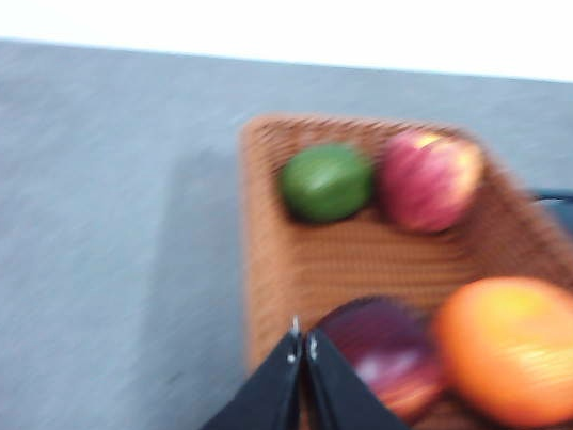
1. Depth reading at point (200, 120) (meters)?
0.523
2. How far is point (269, 289) from where the picture was taken (meters)?
0.239
3. How far apart, point to point, are point (220, 99) and point (444, 237) (meters)?
0.321
4. What depth does the camera see point (168, 82) at (meters)?
0.600
5. From the camera, how far is point (220, 99) (meters)?
0.572
6. How far off is point (68, 9) from whoever took this picture (meters)?
0.644
